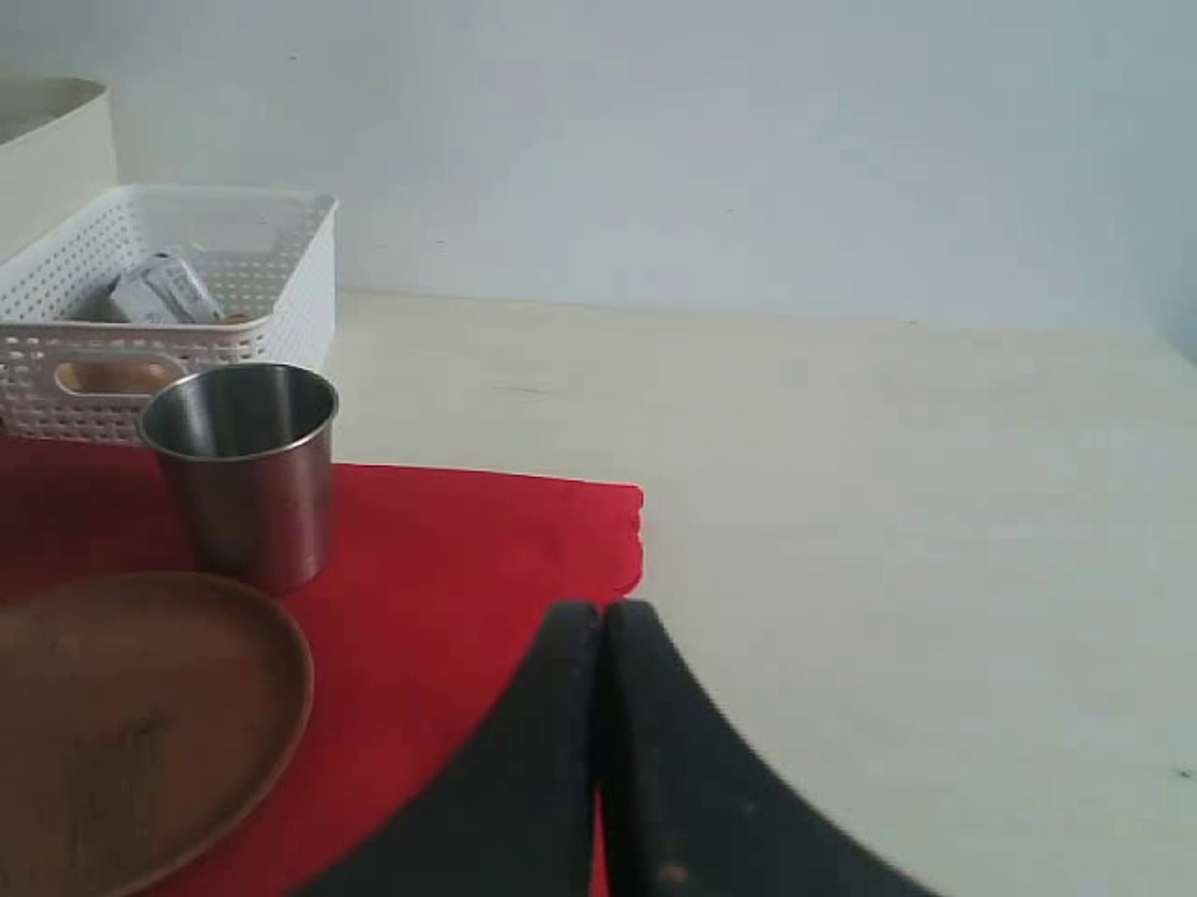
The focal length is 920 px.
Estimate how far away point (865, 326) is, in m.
0.689
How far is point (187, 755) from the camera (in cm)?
32.0
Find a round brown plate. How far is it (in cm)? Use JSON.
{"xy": [156, 690], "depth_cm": 34.3}
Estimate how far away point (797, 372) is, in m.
0.619
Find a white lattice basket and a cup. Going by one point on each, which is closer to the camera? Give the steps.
White lattice basket: pixel (259, 243), depth ≈ 62.4 cm
Cup: pixel (238, 434), depth ≈ 41.3 cm
Comparison: 41.3 < 62.4
Closer to the camera: cup
